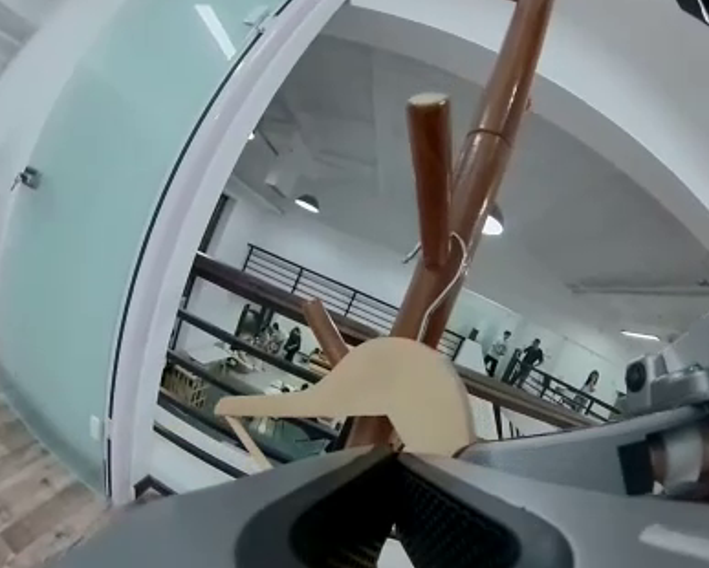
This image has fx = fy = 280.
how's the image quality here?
it's a bit soft and tilted, with strong wide-angle distortion that bends the straight lines.

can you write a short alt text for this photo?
a gripper's view of a light wooden hanger on a brown coat rack, with a railing and people behind it.

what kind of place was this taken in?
it looks like an upper level of an indoor space, with railings and people in the background.

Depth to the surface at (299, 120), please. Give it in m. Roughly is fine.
about 4.7 m

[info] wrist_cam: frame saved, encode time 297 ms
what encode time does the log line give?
297 ms

